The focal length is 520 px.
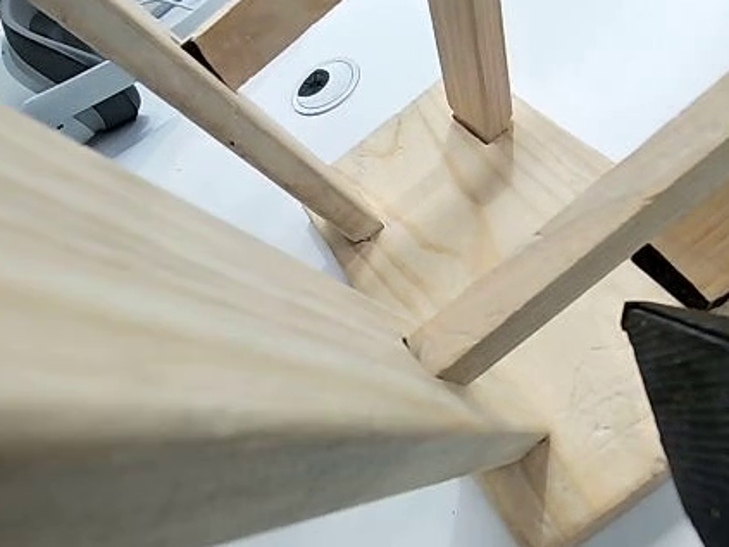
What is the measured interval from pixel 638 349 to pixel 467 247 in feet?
0.521

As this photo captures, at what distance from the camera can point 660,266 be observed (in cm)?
18.1

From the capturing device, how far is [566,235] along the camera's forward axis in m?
0.102

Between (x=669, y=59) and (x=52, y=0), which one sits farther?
(x=669, y=59)

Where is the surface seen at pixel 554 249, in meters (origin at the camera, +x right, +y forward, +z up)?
(0.038, 0.103, 0.005)

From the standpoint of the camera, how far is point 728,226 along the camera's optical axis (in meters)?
0.162

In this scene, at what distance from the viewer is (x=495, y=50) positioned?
0.839 feet

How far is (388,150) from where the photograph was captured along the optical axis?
32.8 cm

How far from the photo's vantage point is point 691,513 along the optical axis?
0.072 m

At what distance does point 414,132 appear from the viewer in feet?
1.073

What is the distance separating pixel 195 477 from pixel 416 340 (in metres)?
0.064

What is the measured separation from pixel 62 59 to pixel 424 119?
0.339 meters

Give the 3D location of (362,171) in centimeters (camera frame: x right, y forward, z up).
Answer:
(-0.1, 32.9, 6.4)

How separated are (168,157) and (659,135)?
1.426ft

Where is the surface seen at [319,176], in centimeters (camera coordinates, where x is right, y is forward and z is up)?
(-2.1, 25.5, 4.7)

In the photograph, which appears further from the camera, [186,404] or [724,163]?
[724,163]

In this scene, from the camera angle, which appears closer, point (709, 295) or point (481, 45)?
point (709, 295)

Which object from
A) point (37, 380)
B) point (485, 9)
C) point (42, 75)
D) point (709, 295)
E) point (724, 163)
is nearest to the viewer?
point (37, 380)

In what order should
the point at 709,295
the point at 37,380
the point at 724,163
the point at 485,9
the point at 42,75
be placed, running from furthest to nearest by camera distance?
the point at 42,75 > the point at 485,9 > the point at 709,295 > the point at 724,163 > the point at 37,380

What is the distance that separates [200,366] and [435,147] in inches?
10.50

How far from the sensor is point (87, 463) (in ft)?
0.161

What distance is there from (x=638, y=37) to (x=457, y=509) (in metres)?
0.280

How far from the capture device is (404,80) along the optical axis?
373mm
